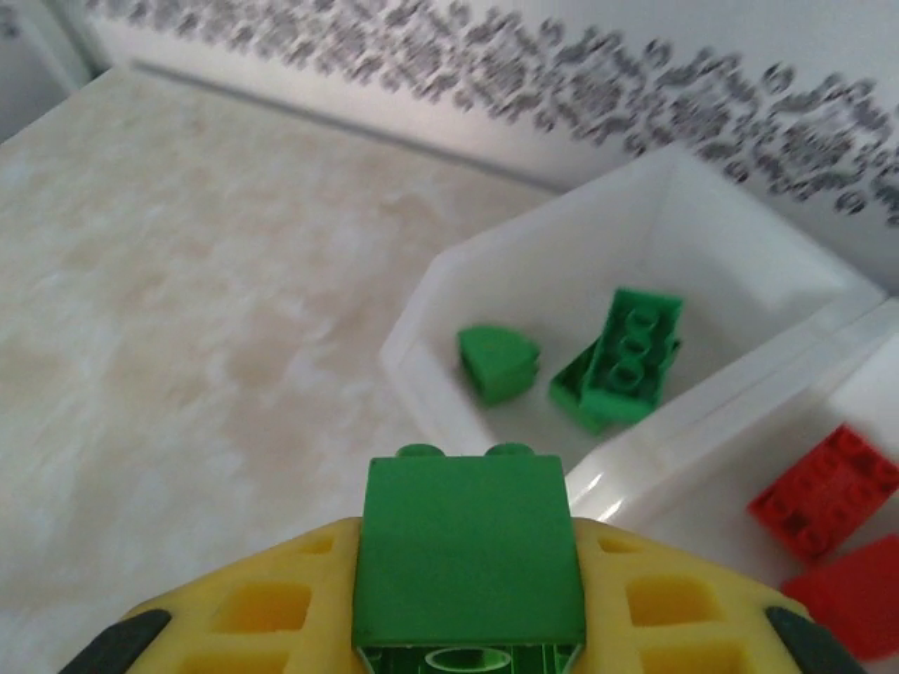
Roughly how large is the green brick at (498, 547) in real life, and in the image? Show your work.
Real size ≈ 3.0 cm
Edge pixels: (360, 549), (575, 546)
Size in the image = √((575 - 360)² + (549 - 546)²) = 215 px
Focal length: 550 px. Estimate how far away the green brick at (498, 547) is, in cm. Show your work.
Depth = focal length · real size / size in the image = 550 · 3.0 / 215 = 7.7 cm
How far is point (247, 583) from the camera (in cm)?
6.9
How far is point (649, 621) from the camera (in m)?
0.07
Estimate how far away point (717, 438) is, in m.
0.19
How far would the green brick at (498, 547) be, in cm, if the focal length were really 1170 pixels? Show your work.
Depth = focal length · real size / size in the image = 1170 · 3.0 / 215 = 16.3 cm
